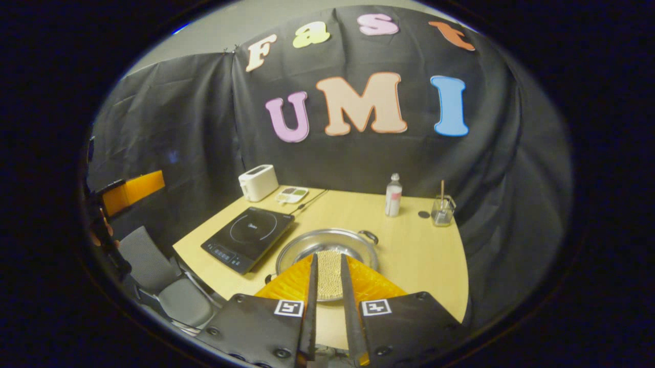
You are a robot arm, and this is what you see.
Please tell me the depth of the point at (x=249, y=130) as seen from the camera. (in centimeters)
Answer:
88.4 cm.
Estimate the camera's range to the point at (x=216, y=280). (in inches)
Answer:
14.9 in.
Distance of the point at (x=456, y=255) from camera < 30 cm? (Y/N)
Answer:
N.
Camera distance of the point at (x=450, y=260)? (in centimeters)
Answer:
35.5 cm.
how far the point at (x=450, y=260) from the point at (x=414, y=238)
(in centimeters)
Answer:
16.5 cm.
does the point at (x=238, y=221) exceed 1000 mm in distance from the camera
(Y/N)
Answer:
N.
